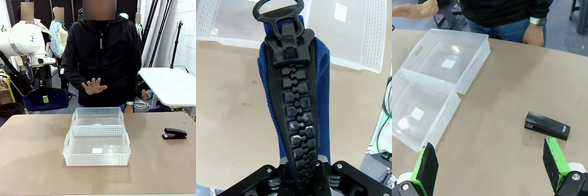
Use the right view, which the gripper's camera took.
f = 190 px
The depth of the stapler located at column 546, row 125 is 44.2 cm.
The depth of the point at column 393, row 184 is 67.9 cm.
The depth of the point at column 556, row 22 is 189.7 cm.
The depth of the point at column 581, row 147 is 43.2 cm.
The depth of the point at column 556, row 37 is 179.3 cm.
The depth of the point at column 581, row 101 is 49.1 cm.
